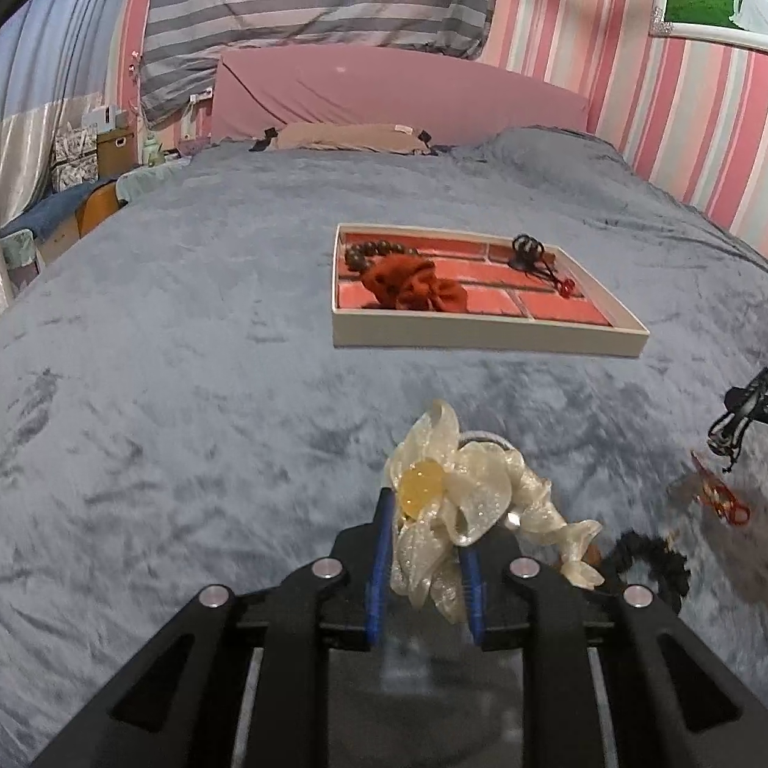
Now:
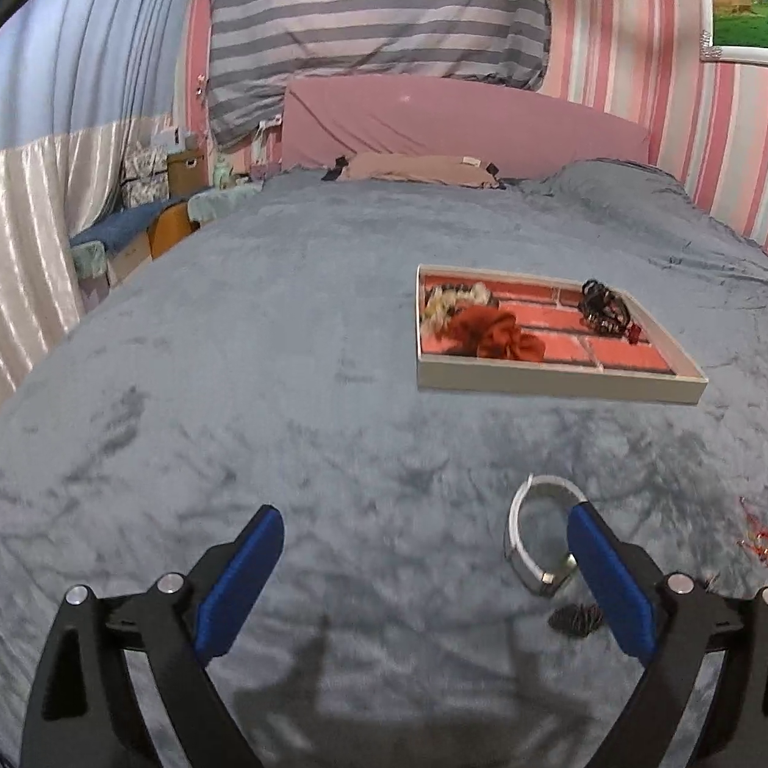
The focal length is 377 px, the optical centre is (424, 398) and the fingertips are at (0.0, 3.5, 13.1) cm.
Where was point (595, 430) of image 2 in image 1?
[528, 382]
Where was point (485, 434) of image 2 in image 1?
[406, 389]
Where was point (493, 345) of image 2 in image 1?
[412, 297]
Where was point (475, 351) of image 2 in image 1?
[394, 305]
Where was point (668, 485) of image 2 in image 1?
[613, 439]
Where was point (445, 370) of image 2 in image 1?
[360, 322]
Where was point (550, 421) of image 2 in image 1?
[478, 374]
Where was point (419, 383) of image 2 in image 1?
[335, 340]
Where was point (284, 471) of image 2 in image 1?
[191, 442]
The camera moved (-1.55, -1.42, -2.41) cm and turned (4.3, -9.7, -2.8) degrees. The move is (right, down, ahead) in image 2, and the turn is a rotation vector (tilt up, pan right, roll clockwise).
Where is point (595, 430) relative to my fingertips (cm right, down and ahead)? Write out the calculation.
Same point in image 1: (528, 382)
Lens distortion: too large to triangulate
Depth ≈ 30.8 cm
Right of the camera ≈ 15.1 cm
Down from the camera ≈ 2.8 cm
From the fingertips = (right, down, depth) − fingertips = (15.1, 2.8, 30.8) − (0.0, 3.5, 13.1) = (15.1, -0.7, 17.7) cm
Between the fingers? no
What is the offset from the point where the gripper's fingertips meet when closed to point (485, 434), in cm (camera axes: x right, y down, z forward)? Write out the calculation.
Same point in image 1: (406, 389)
Lens distortion: small
With the camera's turn undone = (406, 389) rotated by (-4.3, 9.7, 2.8) degrees = (470, 418)
Shift in y = 418 − 434 = -16 px
Pixels from centre = 418 − 398 = 20 px
Depth = (focal length × move down − pixels from centre × move ahead) ÷ shift = (377 × (-1.42) − 20 × (-2.41)) ÷ (-16) = (-535.34 − (-48.2)) ÷ (-16) = -487.14 ÷ (-16) = 30.4 cm
Right of the camera = (x − centre x) × depth ÷ focal length = (485 − 424) × 30.4 ÷ 377 = 4.9 cm
Down from the camera = (y − centre y) × depth ÷ focal length = (434 − 398) × 30.4 ÷ 377 = 2.9 cm
From the fingertips = (right, down, depth) − fingertips = (4.9, 2.9, 30.4) − (0.0, 3.5, 13.1) = (4.9, -0.6, 17.3) cm
Between the fingers? no
